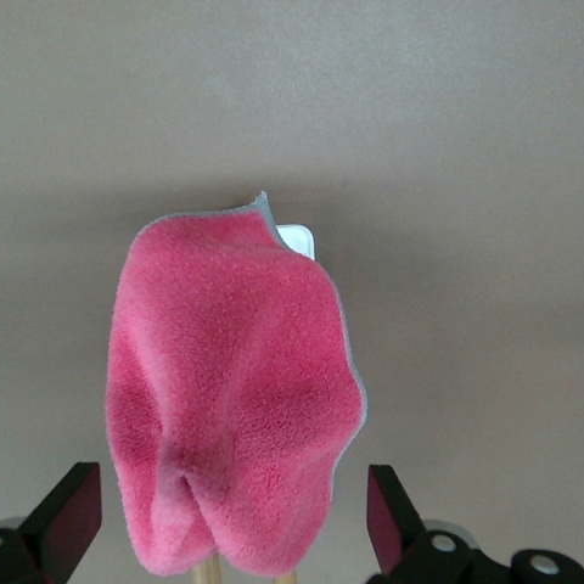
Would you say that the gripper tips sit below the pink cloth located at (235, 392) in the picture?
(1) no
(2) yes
2
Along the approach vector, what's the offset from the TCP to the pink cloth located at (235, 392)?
1.9 centimetres
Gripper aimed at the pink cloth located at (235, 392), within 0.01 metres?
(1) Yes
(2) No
2
